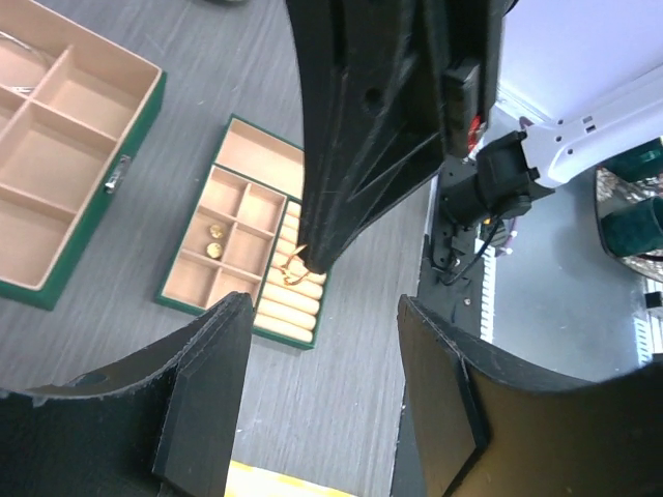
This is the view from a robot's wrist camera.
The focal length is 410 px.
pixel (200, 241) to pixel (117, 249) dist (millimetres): 73
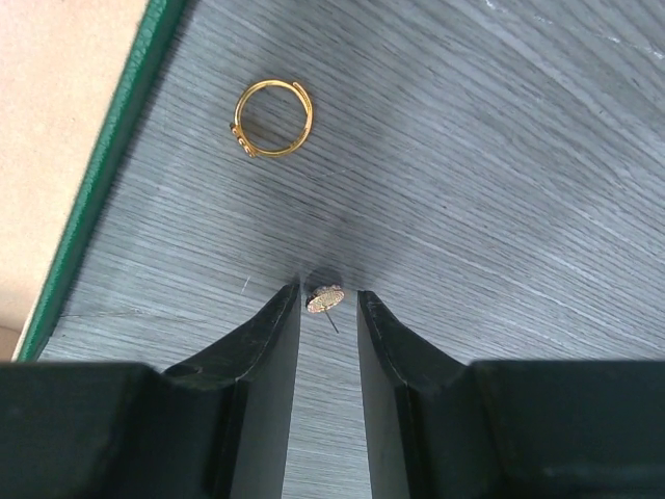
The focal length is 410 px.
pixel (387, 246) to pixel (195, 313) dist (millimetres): 76
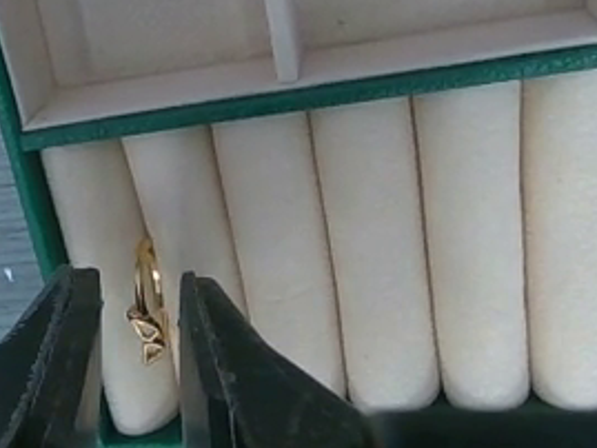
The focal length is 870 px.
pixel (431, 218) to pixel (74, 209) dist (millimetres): 64
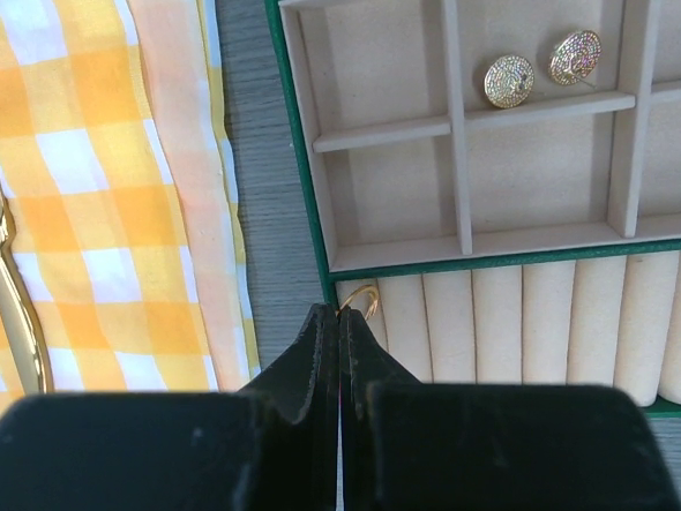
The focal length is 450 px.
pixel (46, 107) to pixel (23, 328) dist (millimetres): 114
